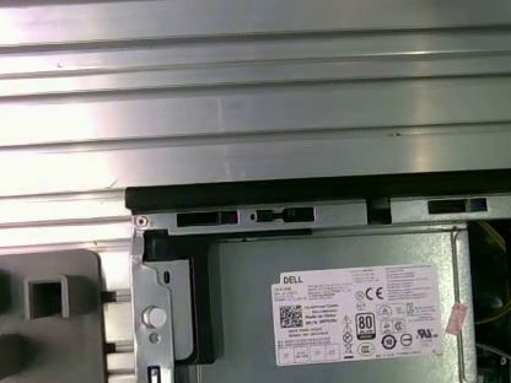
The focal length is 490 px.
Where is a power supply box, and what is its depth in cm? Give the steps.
Position in the image: (334, 324)
Endpoints: (210, 324), (459, 307)
Span in pixels = √((459 - 210)² + (324 - 307)²) = 250 px
Actual span ≈ 11.5 cm
Distance from the camera = focal length × actual span / span in pixels = 490 × 11.5 / 250 = 22.5 cm
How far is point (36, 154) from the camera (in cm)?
38.3
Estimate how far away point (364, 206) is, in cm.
21.5
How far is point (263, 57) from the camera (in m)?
0.390
